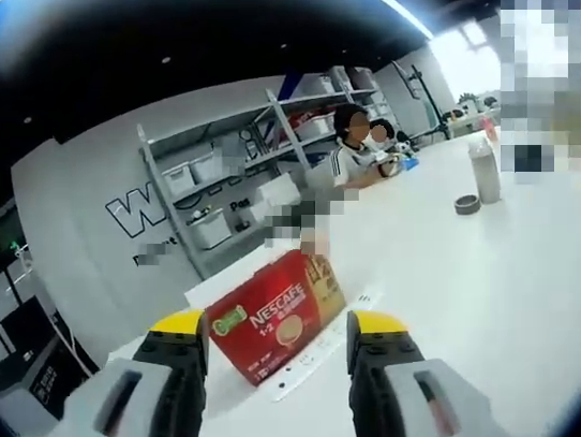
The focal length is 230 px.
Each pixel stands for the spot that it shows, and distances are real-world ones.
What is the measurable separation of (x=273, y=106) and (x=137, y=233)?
2.069 metres

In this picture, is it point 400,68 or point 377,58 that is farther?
point 377,58

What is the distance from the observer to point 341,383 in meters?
0.256

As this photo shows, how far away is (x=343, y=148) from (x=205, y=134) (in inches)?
63.81

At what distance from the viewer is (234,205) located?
8.821 ft

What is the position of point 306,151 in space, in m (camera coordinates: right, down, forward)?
(0.238, -1.010, 3.345)

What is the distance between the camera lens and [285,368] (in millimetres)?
327

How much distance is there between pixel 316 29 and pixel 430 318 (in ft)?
11.739

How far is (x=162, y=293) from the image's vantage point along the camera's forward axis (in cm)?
209.9

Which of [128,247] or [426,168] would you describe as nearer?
[426,168]

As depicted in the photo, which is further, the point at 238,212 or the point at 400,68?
the point at 238,212

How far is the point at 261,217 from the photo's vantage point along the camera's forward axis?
225.0 centimetres

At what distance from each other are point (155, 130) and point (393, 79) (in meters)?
5.151

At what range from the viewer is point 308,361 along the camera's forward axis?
32.7 centimetres

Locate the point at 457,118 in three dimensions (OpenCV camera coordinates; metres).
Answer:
(2.423, -1.404, 2.370)

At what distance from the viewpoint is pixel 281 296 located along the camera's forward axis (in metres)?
0.350

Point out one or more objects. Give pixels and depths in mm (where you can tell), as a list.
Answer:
- flat white strip (319, 350): 341 mm
- small dark ring (466, 204)
- tall pale cup (483, 171)
- red Nescafe coffee box (271, 315): 337 mm
- white table (507, 304)

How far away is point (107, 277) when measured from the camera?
175.8 centimetres
